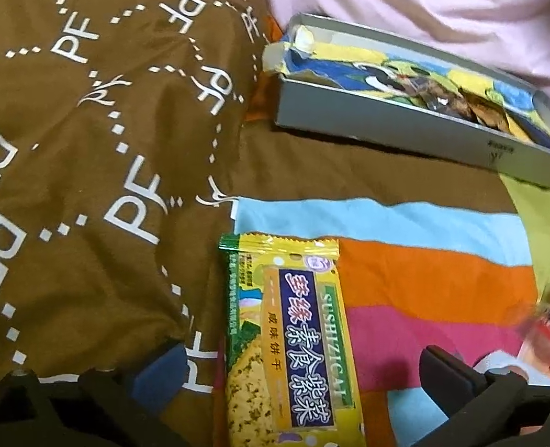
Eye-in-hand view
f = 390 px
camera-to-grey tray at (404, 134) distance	10 inches
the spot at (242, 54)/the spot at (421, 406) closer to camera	the spot at (421, 406)
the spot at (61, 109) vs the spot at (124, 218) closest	the spot at (124, 218)
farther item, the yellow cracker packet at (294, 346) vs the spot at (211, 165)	the spot at (211, 165)
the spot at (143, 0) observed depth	9 inches
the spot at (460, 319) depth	7 inches
